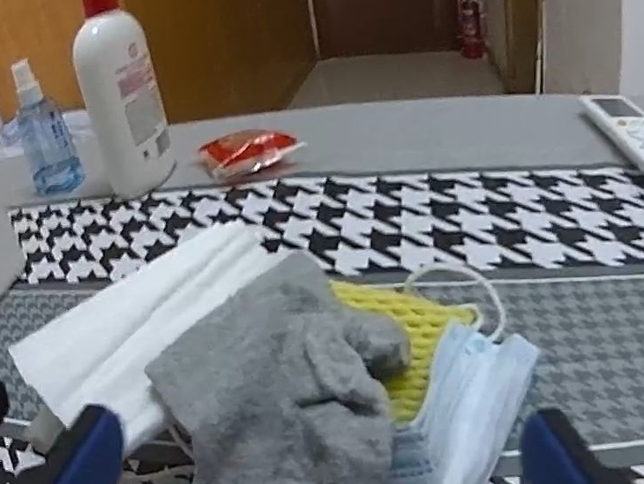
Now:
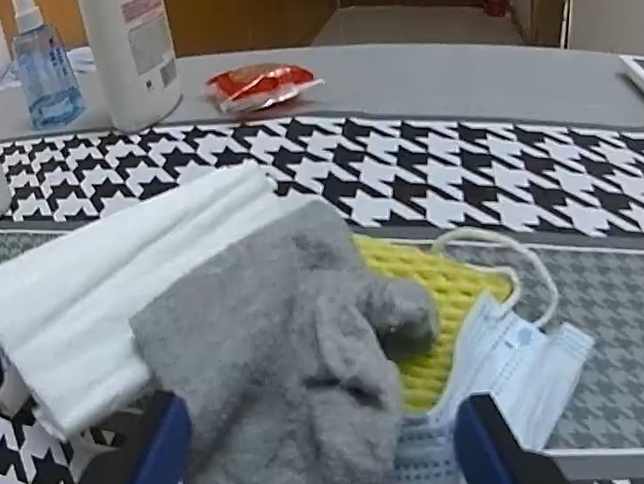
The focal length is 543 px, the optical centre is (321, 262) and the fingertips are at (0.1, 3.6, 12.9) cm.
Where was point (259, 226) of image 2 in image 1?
[250, 279]
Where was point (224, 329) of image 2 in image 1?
[220, 362]
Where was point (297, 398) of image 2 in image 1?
[291, 417]
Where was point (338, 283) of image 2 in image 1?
[321, 322]
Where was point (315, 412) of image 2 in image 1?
[313, 424]
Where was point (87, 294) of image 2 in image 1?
[114, 351]
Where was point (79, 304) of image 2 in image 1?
[108, 360]
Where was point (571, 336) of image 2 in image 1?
[520, 345]
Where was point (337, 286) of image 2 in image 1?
[321, 324]
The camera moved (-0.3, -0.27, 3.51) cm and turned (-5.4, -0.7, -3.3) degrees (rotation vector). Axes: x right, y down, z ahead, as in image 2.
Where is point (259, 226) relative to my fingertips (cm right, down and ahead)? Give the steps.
Same point in image 1: (250, 279)
Lens distortion: small
Without the rotation = (250, 279) rotated by (5.4, 0.7, 3.3) degrees = (257, 224)
Parallax in x = 257 - 259 = -2 px, too small to triangulate
Depth by eye ≈ 19.0 cm
Right of the camera = (x - centre x) × depth / focal length = (259 - 321) × 19.0 / 543 = -2.2 cm
Down from the camera = (y - centre y) × depth / focal length = (226 - 262) × 19.0 / 543 = -1.3 cm
Offset = (right, down, depth) - fingertips = (-2.2, -1.3, 19.0) - (0.1, 3.6, 12.9) = (-2.3, -4.9, 6.1) cm
Between the fingers? no
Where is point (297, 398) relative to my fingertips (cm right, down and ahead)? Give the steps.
Same point in image 1: (291, 417)
Lens distortion: small
Without the rotation = (291, 417) rotated by (5.4, 0.7, 3.3) degrees = (291, 361)
Parallax in y = 361 - 398 = -37 px
Pixels from centre = 361 - 262 = 99 px
Depth = (focal length × move down - pixels from centre × move ahead) / parallax = (543 × (-0.27) - 99 × 3.51) / (-37) = (-146.61 - 347.49) / (-37) = -494.1 / (-37) = 13.4 cm
Right of the camera = (x - centre x) × depth / focal length = (297 - 321) × 13.4 / 543 = -0.6 cm
Down from the camera = (y - centre y) × depth / focal length = (398 - 262) × 13.4 / 543 = 3.4 cm
Offset = (right, down, depth) - fingertips = (-0.6, 3.4, 13.4) - (0.1, 3.6, 12.9) = (-0.7, -0.2, 0.5) cm
Between the fingers? maybe
